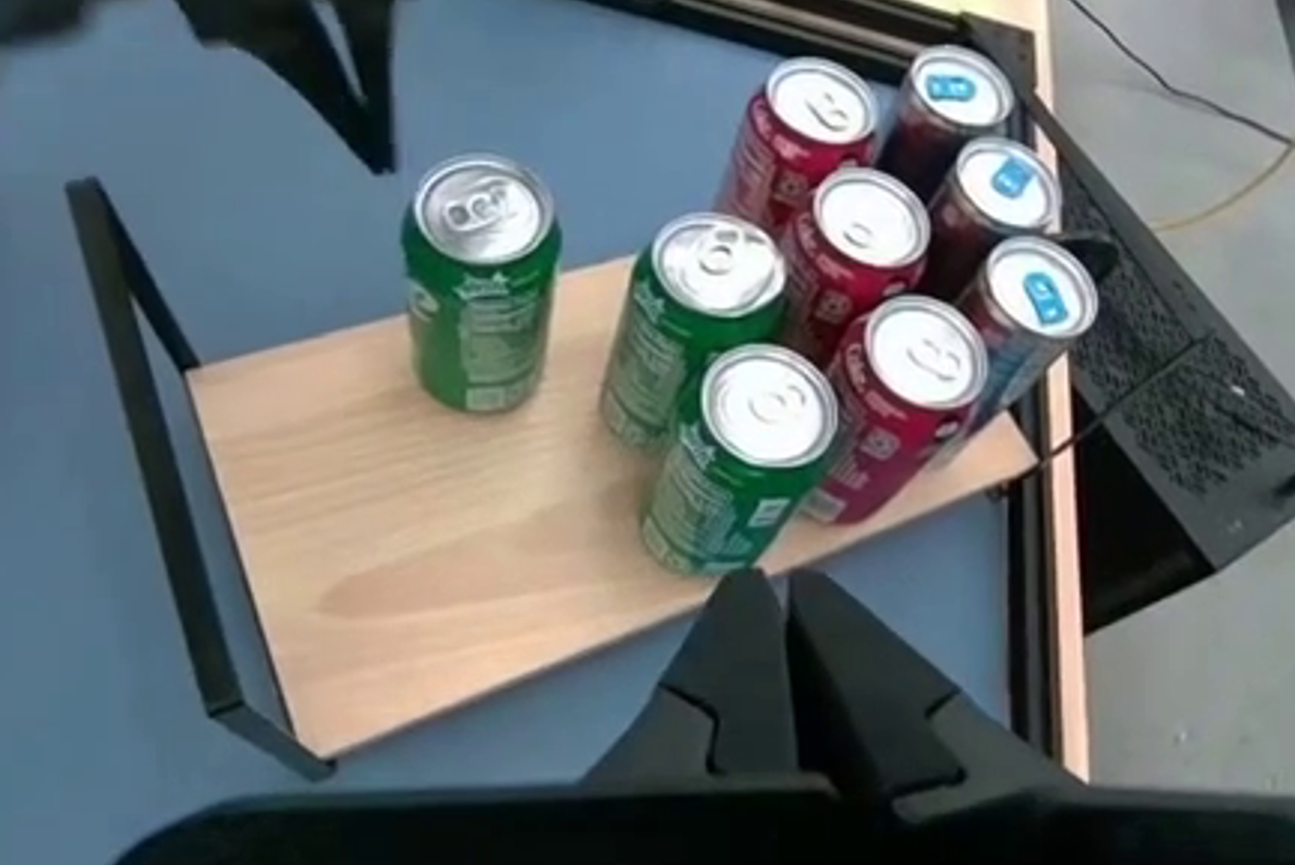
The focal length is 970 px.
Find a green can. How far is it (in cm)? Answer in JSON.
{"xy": [483, 285], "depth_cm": 38.4}
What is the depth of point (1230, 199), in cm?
217.7
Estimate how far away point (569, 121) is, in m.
0.636
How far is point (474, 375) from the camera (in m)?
0.444
